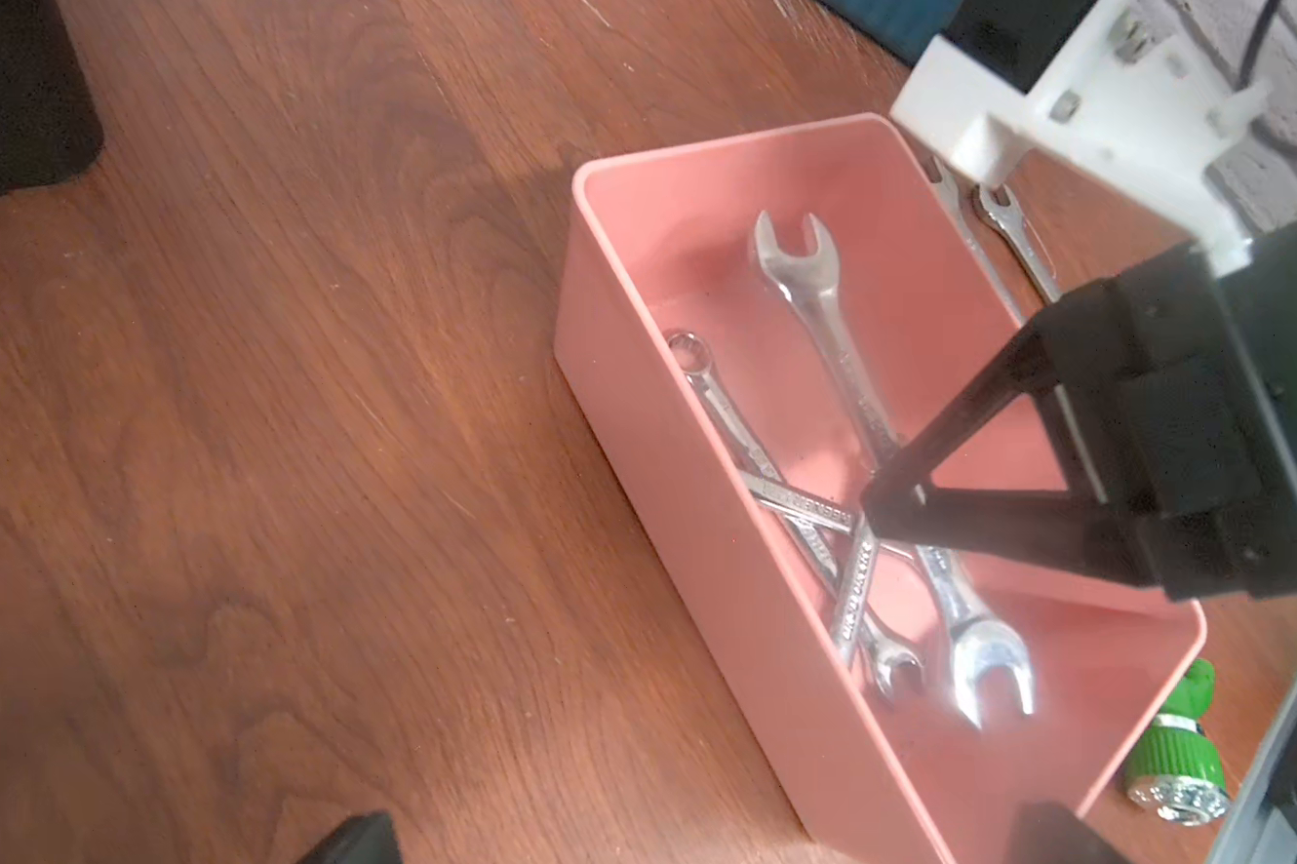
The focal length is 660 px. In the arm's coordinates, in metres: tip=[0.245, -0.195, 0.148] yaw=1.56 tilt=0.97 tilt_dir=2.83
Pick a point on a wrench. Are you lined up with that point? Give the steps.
Wrench: pixel (988, 646)
Where the gripper would land, going straight down: (546, 798)
Offset right in the image ~ 0.170 m
Offset up in the image ~ 0.051 m
Image right, in the arm's axes = (cos(yaw), sin(yaw)) = (cos(1.56), sin(1.56)) = (0.011, 1.000)
Image up, in the arm's axes = (-sin(yaw), cos(yaw)) = (-1.000, 0.011)
Move = offset right * image right + offset up * image up = 0.170 * (0.011, 1.000) + 0.051 * (-1.000, 0.011) = (-0.049, 0.171) m
New position = tip + move = (0.245, -0.195) + (-0.049, 0.171) = (0.196, -0.024) m
Distance to move = sqrt((-0.049)**2 + 0.171**2) = 0.178 m
Lined up (within 0.02 m)? 0.178 >= 0.02, so no
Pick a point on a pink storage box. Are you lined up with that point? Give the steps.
Pink storage box: pixel (1118, 638)
Where the gripper would land, going straight down: (546, 798)
Offset right in the image ~ 0.205 m
Offset up in the image ~ 0.050 m
Image right, in the arm's axes = (cos(yaw), sin(yaw)) = (cos(1.56), sin(1.56)) = (0.011, 1.000)
Image up, in the arm's axes = (-sin(yaw), cos(yaw)) = (-1.000, 0.011)
Move = offset right * image right + offset up * image up = 0.205 * (0.011, 1.000) + 0.050 * (-1.000, 0.011) = (-0.048, 0.206) m
New position = tip + move = (0.245, -0.195) + (-0.048, 0.206) = (0.197, 0.011) m
Distance to move = sqrt((-0.048)**2 + 0.206**2) = 0.212 m
Lined up (within 0.02 m)? 0.212 >= 0.02, so no
